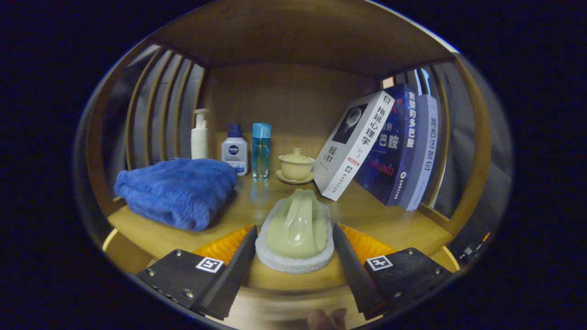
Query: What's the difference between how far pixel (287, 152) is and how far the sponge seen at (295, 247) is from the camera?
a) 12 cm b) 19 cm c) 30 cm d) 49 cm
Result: c
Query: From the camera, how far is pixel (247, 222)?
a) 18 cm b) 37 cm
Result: a
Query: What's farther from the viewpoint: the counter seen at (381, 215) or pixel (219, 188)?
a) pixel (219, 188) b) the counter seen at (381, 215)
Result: b
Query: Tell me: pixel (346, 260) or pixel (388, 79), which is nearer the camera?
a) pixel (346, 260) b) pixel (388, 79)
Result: a
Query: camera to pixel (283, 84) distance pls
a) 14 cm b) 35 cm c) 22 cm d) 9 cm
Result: b
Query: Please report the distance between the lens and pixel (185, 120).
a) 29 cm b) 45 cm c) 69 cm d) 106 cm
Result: a
